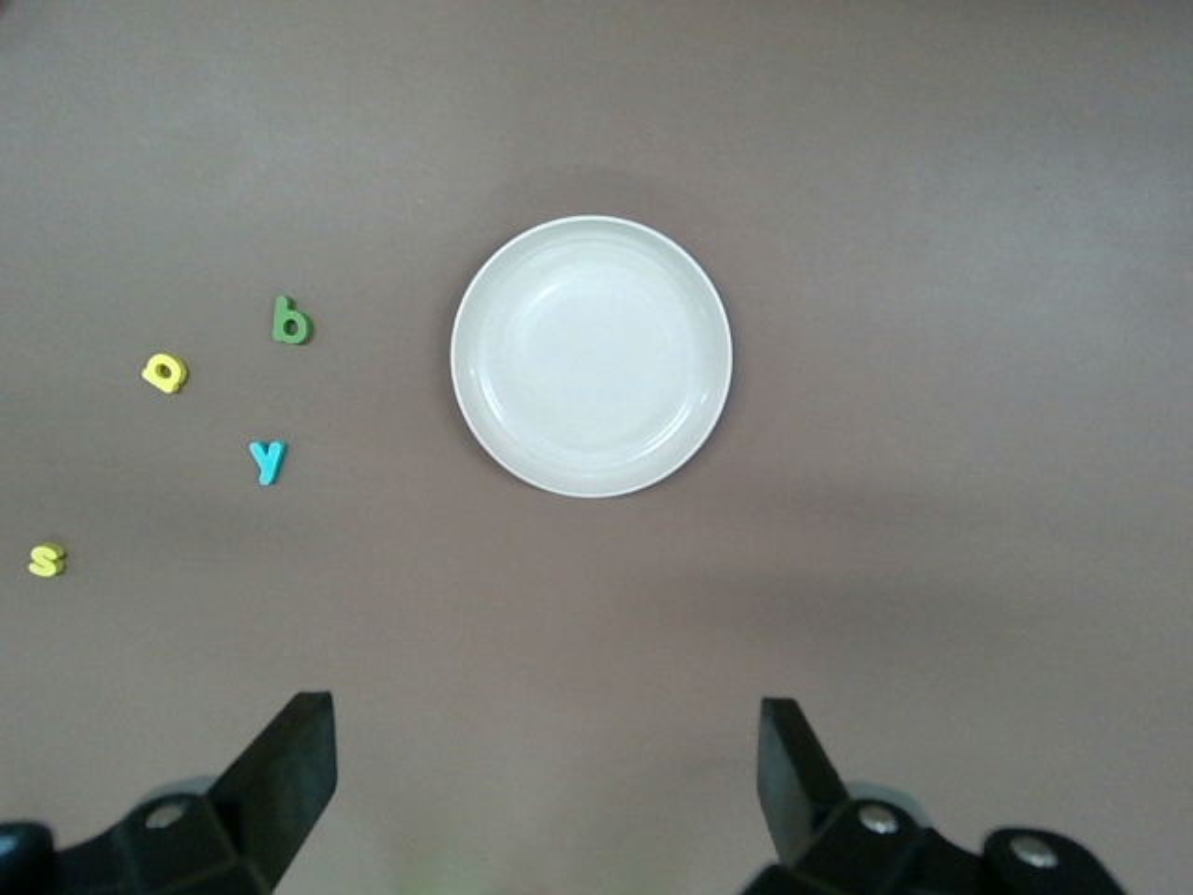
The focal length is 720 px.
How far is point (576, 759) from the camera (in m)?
0.601
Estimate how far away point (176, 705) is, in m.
0.586
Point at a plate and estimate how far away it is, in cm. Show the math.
Position in the image: (589, 336)
Edges: (452, 357), (731, 357)
Size in the image = 731 − 452 = 279 px
Actual size ≈ 19.8 cm
Depth = focal length × actual size / size in the image = 720 × 19.8 / 279 = 51.1 cm
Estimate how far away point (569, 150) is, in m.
0.503
